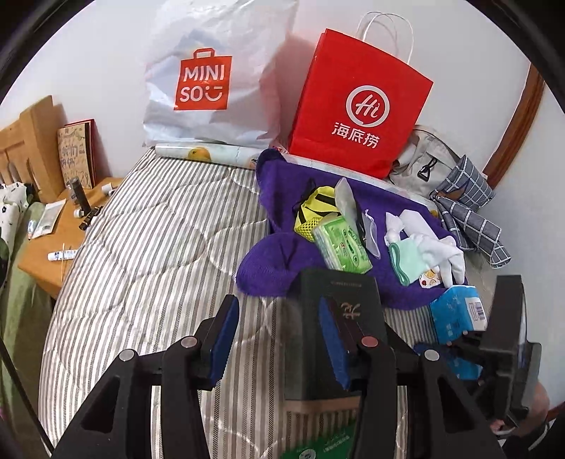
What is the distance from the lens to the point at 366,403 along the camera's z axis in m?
0.047

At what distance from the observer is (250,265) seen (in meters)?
0.206

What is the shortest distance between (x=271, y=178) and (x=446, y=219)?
39.0cm

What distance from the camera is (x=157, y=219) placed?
0.249 meters

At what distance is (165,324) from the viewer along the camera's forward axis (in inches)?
7.05

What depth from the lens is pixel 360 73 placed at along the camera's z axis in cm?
26.0

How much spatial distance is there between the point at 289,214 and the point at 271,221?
0.056 metres

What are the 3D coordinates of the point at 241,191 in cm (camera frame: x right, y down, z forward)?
(-5.6, -8.1, 31.7)

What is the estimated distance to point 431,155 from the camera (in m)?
0.375

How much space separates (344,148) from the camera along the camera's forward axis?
382mm

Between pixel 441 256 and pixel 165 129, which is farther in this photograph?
pixel 165 129

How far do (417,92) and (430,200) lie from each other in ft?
0.818

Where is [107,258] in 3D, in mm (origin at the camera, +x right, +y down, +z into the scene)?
(-203, 15, 198)

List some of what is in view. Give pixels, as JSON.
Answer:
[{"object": "dark box", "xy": [339, 297]}]

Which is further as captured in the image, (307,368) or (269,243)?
(269,243)

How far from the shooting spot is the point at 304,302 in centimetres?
16.6

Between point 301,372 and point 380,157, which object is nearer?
point 301,372

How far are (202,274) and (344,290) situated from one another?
145 millimetres
